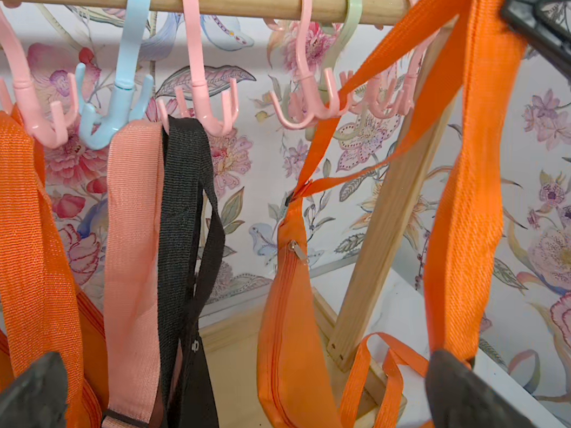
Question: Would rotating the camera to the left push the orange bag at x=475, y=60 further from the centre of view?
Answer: Yes.

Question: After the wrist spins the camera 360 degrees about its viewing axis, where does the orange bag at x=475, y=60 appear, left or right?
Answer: Right.

